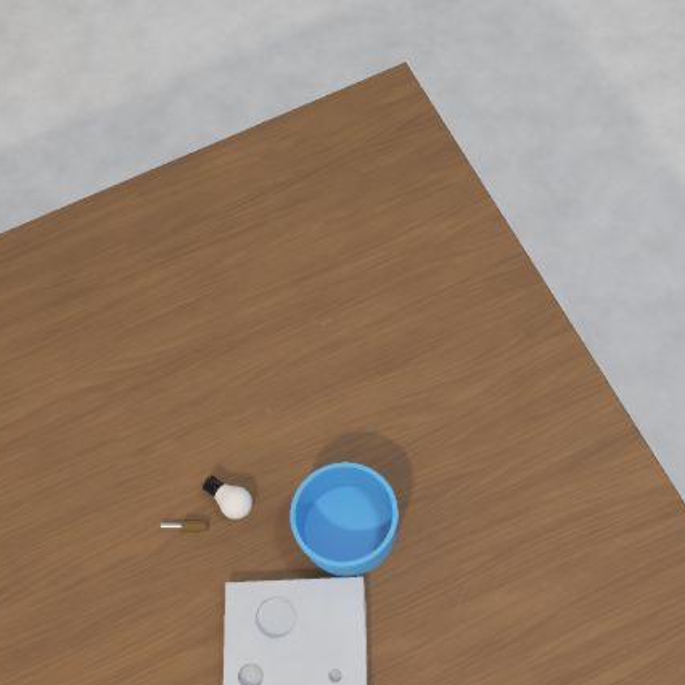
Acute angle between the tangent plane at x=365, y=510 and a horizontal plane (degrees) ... 0°
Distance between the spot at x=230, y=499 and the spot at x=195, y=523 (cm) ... 3.7 cm
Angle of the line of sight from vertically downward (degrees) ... 27°
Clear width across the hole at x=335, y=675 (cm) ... 1.0 cm
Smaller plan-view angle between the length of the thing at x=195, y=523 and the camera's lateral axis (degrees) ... 2°
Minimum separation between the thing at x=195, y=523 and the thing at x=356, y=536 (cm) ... 7.5 cm
